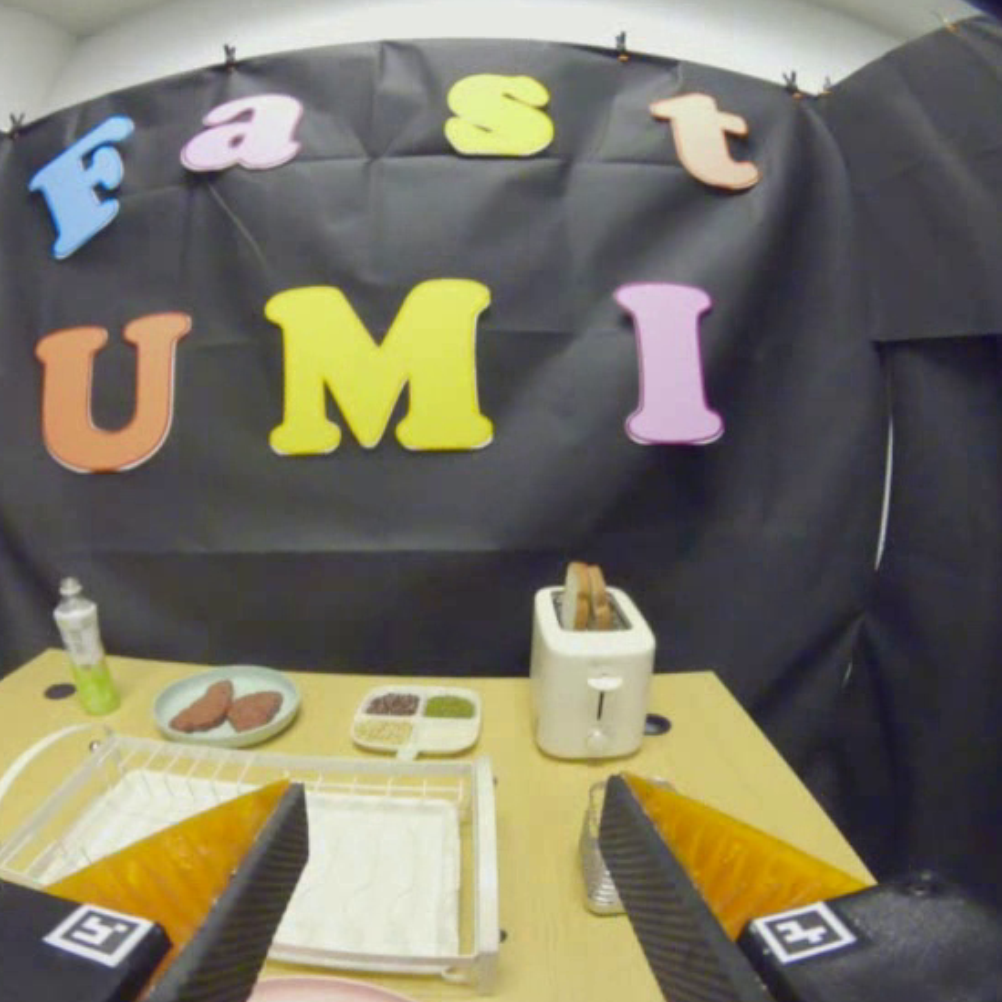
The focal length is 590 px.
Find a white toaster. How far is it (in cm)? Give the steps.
Pixel: (592, 670)
Endpoints: (532, 673), (650, 673)
Span in pixels = 650 − 532 = 118 px
True span ≈ 13.1 cm
Distance = focal length × true span / span in pixels = 590 × 13.1 / 118 = 65.5 cm
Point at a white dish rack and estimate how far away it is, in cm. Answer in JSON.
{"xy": [386, 867], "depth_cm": 44.0}
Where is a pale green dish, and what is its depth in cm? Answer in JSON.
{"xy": [227, 738], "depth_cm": 63.5}
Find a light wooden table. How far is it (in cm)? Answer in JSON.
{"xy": [552, 986], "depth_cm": 30.2}
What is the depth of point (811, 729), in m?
0.985
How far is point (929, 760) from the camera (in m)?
0.678
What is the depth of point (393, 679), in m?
0.848
